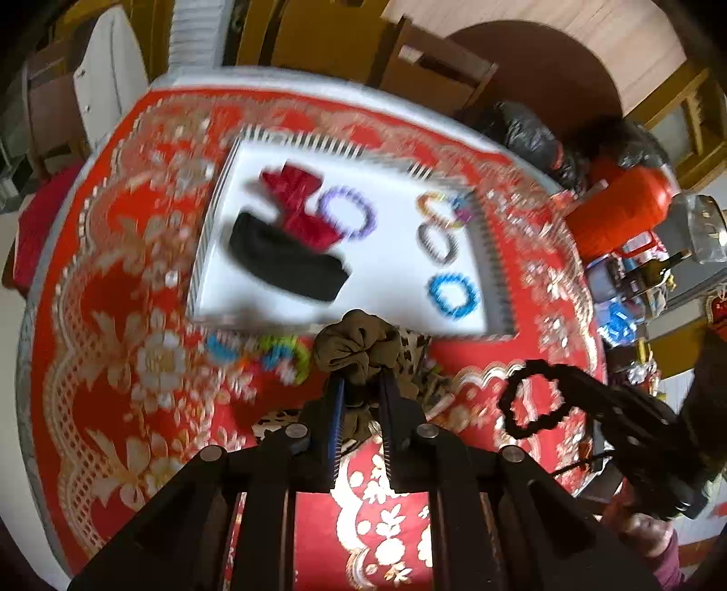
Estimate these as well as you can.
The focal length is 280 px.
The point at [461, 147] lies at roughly 49 cm from the camera.
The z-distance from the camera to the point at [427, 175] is 35 cm.
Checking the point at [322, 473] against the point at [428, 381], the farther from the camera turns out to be the point at [428, 381].
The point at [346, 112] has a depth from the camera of 39 cm.
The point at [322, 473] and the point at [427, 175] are 37 cm apart.
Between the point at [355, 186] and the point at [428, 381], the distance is 25 cm.
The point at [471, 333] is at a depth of 31 cm.
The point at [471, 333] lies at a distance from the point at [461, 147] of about 41 cm.
